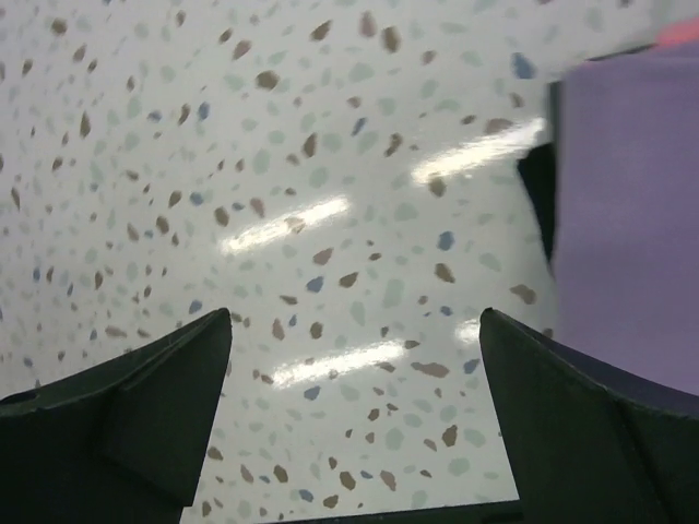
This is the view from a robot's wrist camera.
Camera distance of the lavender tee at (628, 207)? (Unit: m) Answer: I'd say 0.211 metres.
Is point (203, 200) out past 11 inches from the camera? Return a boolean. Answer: true
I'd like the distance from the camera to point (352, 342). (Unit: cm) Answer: Somewhere near 38.1 centimetres.
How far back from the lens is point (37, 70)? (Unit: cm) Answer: Around 45.4 centimetres.
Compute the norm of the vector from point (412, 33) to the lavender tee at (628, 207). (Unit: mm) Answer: It's about 215 millimetres.
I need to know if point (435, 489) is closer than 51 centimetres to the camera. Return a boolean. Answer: true
